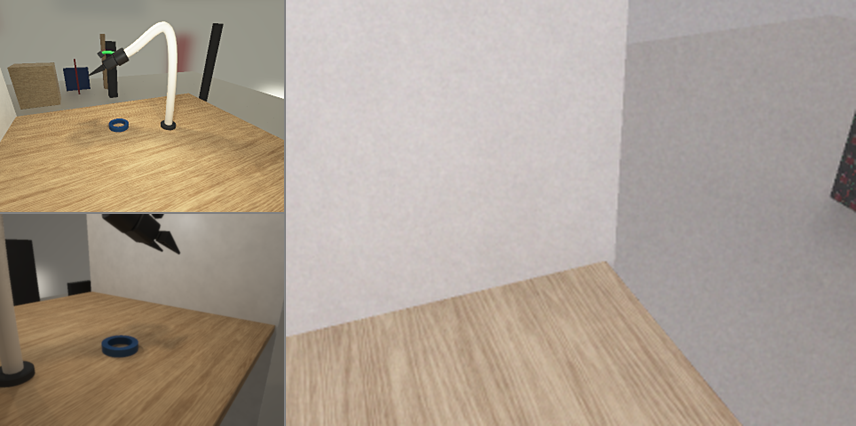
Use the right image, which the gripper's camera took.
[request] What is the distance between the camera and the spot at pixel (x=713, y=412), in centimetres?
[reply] 47.1 centimetres
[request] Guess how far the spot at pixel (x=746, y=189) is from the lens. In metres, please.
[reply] 2.650 metres
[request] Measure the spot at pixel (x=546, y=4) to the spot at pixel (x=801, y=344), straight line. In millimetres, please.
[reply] 1553 millimetres
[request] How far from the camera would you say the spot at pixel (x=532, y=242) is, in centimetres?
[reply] 61.6 centimetres
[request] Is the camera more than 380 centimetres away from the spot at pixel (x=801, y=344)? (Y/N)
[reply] N
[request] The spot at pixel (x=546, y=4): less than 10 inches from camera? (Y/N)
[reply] N
